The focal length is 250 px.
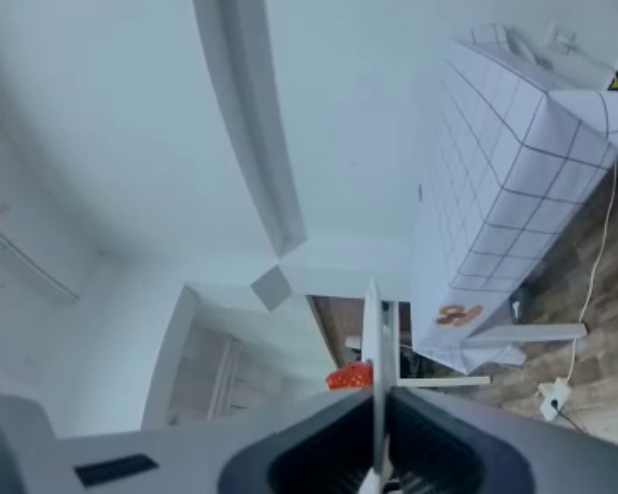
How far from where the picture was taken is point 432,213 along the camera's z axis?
2.103ft

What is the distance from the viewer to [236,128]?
97.5cm

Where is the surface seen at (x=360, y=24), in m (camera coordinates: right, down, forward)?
(0.113, -0.700, 0.647)

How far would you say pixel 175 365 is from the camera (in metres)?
1.56

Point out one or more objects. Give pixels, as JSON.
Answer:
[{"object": "plate", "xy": [374, 335]}]

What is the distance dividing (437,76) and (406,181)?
48.0 centimetres

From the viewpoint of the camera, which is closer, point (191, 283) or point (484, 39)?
point (484, 39)

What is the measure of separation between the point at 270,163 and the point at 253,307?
994 millimetres

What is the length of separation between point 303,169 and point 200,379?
3506 mm

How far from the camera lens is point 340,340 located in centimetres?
309.3

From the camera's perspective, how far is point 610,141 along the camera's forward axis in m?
0.15

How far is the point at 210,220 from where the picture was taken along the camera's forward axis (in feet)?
4.52

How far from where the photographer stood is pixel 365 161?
1048 millimetres

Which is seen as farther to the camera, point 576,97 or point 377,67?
point 377,67

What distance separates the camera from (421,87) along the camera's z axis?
2.425 ft

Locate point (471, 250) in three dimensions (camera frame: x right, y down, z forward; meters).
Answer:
(0.269, 0.004, 0.364)

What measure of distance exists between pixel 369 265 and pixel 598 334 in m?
1.17

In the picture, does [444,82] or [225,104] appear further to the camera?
[225,104]
